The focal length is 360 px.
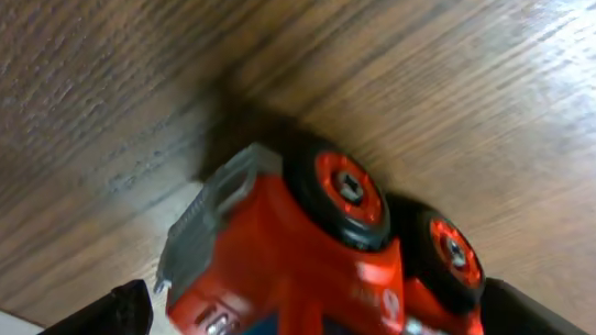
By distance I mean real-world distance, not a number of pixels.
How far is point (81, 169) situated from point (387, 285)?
0.100 meters

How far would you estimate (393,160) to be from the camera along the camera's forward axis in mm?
108

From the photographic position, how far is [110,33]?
0.088m

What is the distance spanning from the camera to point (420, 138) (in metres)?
0.103

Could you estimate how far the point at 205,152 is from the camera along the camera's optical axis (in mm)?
109

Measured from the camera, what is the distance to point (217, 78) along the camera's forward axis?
0.309 feet

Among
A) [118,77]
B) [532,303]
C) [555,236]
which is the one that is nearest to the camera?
[532,303]

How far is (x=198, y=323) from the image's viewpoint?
0.082 m

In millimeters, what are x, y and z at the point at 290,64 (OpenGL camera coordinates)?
(-2, 26, -91)

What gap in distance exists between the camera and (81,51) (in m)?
0.091

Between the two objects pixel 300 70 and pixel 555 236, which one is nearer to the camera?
pixel 300 70

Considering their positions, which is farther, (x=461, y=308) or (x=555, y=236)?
(x=555, y=236)

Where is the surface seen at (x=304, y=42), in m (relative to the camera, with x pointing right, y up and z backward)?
(0.002, 0.031, -0.087)

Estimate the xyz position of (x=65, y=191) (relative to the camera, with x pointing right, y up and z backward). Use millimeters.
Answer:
(-79, -8, -123)

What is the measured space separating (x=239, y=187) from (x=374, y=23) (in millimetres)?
50

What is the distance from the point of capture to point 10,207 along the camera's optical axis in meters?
0.129

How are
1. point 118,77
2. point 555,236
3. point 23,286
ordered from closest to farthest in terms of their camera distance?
point 118,77
point 555,236
point 23,286

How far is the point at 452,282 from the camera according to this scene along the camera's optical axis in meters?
0.094

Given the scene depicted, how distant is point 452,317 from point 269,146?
0.222 ft

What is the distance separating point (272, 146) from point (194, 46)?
0.035 m

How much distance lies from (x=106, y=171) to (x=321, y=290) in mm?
83

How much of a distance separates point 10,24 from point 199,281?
7.7 centimetres

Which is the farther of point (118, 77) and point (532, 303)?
point (118, 77)
